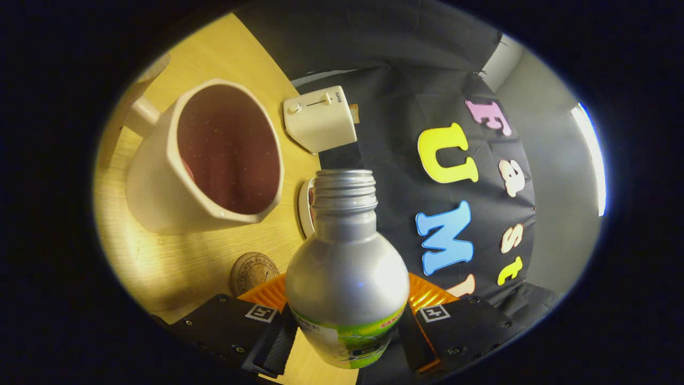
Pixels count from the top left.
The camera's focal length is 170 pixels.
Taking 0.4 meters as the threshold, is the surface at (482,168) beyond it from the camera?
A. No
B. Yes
B.
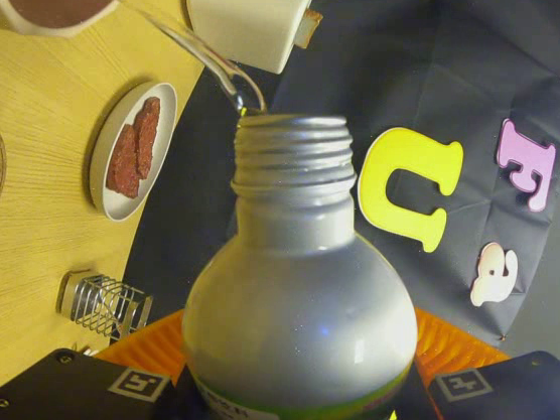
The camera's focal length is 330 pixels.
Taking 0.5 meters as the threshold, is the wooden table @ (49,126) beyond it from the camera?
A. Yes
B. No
B.
